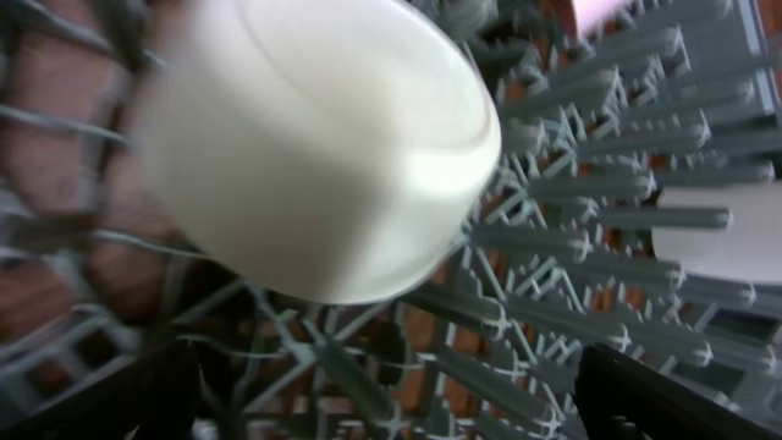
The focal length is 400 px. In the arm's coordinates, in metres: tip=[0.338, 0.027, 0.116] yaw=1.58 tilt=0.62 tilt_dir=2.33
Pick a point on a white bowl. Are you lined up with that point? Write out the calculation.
White bowl: at (319, 127)
Going straight down, the gripper lands at: (282, 285)
Error right in the image ≈ -0.016 m (measured in the arm's xy plane; from this camera angle, the point appears right of the landing spot)
Error up in the image ≈ 0.055 m
Image right, in the arm's axes = (cos(yaw), sin(yaw)) = (cos(1.58), sin(1.58)) = (-0.009, 1.000)
Image up, in the arm's axes = (-sin(yaw), cos(yaw)) = (-1.000, -0.009)
Move = error right × image right + error up × image up = -0.016 × (-0.009, 1.000) + 0.055 × (-1.000, -0.009) = (-0.055, -0.016) m
Goal = tip + move = (0.338, 0.027) + (-0.055, -0.016) = (0.283, 0.011) m
Distance to move = √((-0.055)² + (-0.016)²) = 0.057 m
Lined up (within 0.02 m)? 0.057 ≥ 0.02, so no
